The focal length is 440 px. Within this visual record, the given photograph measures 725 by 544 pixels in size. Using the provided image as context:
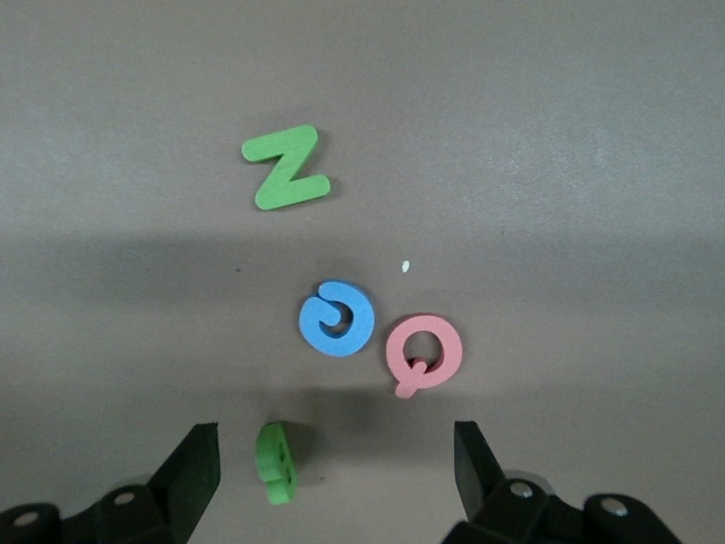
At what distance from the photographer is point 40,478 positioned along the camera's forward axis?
205 mm

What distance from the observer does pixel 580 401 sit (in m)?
0.196

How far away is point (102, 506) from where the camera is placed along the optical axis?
0.103m

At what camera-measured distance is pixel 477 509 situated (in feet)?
0.386

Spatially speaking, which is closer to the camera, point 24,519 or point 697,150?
point 24,519

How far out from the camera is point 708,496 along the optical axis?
20.0 cm

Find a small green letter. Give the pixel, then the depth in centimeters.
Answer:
(275, 459), 17.7 centimeters

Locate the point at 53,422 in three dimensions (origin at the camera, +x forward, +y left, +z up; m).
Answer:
(0.201, 0.144, -0.069)

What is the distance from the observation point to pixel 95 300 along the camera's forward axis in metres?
0.194

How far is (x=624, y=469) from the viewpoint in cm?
19.9

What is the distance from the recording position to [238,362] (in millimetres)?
196

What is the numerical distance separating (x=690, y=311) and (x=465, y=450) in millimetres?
133

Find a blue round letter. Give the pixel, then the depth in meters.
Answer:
(337, 319), 0.186 meters

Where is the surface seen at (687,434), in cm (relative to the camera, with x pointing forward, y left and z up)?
(19.7, -14.6, -7.3)

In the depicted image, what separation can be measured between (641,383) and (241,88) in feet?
0.711

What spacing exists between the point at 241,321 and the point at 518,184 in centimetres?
13.4

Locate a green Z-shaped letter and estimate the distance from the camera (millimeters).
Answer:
(286,167), 178 millimeters

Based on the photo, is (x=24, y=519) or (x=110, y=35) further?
(x=110, y=35)

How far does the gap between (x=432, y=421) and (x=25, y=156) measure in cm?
21.3
